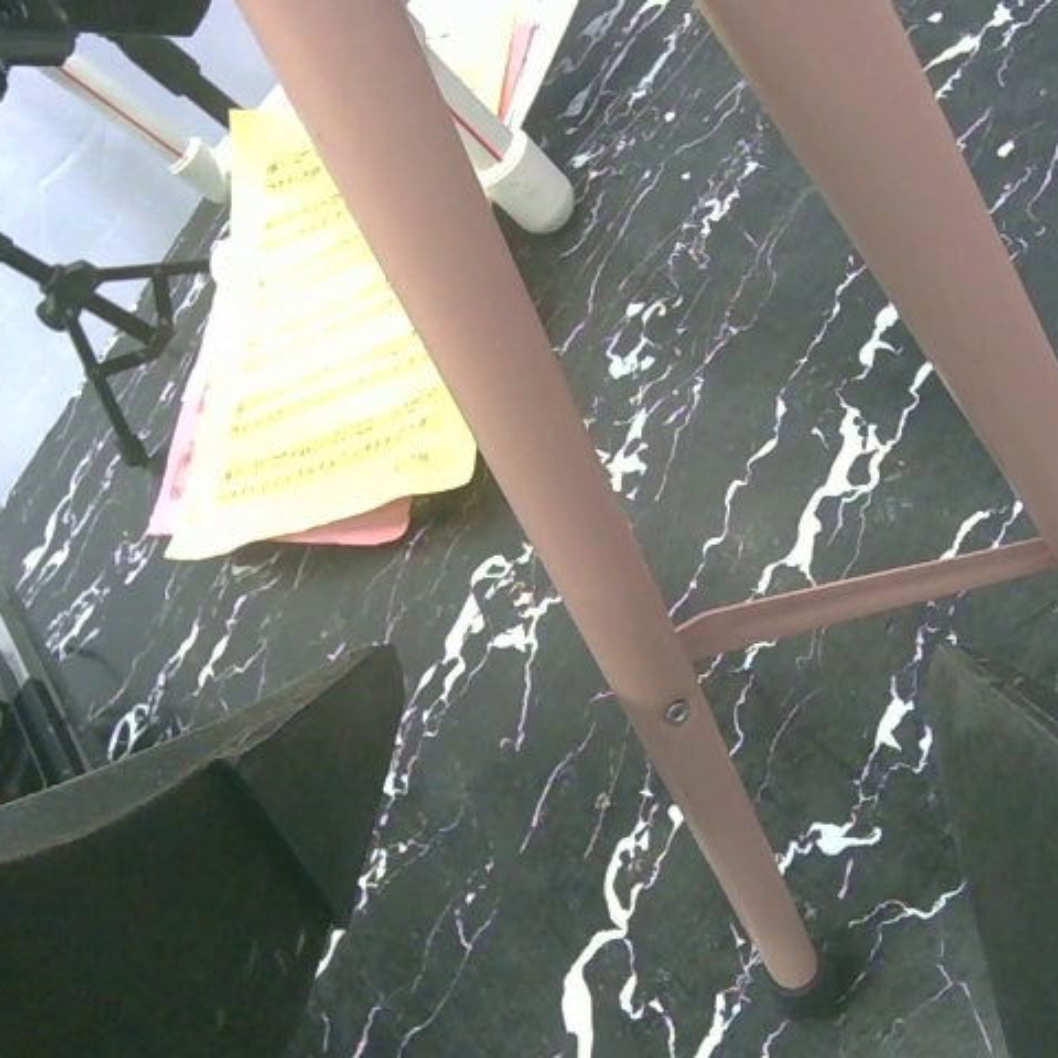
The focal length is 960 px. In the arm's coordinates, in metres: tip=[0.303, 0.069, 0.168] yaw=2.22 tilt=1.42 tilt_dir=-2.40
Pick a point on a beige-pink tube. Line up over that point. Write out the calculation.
Beige-pink tube: at (338, 42)
Spot straight below the gripper: (661, 661)
Gap right in the image ≈ 0.022 m (measured parallel to the ground, though from here the point appears left of the landing spot)
Gap up in the image ≈ 0.022 m
Image right, in the arm's axes = (cos(yaw), sin(yaw)) = (cos(2.22), sin(2.22)) = (-0.605, 0.797)
Image up, in the arm's axes = (-sin(yaw), cos(yaw)) = (-0.797, -0.605)
Move = gap right * image right + gap up * image up = 0.022 * (-0.605, 0.797) + 0.022 * (-0.797, -0.605) = (-0.031, 0.004) m
Target = tip + move = (0.303, 0.069) + (-0.031, 0.004) = (0.272, 0.073) m
Length of the move = sqrt((-0.031)^2 + 0.004^2) = 0.031 m
Already lined up (within 0.02 m)? 0.031 >= 0.02, so no
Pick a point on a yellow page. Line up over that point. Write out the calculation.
Yellow page: at (331, 424)
Spot straight below the gripper: (661, 661)
Gap right in the image ≈ -0.279 m
Gap up in the image ≈ 0.237 m
Image right, in the arm's axes = (cos(yaw), sin(yaw)) = (cos(2.22), sin(2.22)) = (-0.605, 0.797)
Image up, in the arm's axes = (-sin(yaw), cos(yaw)) = (-0.797, -0.605)
Move = gap right * image right + gap up * image up = -0.279 * (-0.605, 0.797) + 0.237 * (-0.797, -0.605) = (-0.020, -0.366) m
Target = tip + move = (0.303, 0.069) + (-0.020, -0.366) = (0.283, -0.297) m
Length of the move = sqrt((-0.020)^2 + (-0.366)^2) = 0.367 m
Already lined up (within 0.02 m)? 0.367 >= 0.02, so no
